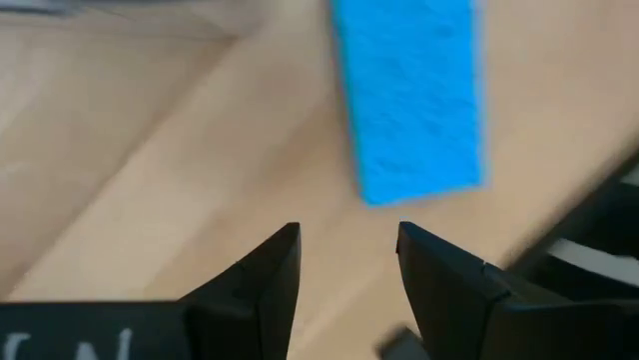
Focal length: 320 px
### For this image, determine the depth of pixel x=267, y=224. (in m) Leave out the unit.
0.174

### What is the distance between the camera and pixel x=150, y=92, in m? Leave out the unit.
0.147

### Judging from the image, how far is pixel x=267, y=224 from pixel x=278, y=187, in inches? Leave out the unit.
0.8

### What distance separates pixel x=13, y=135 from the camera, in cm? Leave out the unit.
14.3

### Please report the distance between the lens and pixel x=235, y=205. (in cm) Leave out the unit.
16.8

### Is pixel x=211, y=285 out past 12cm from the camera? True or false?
False

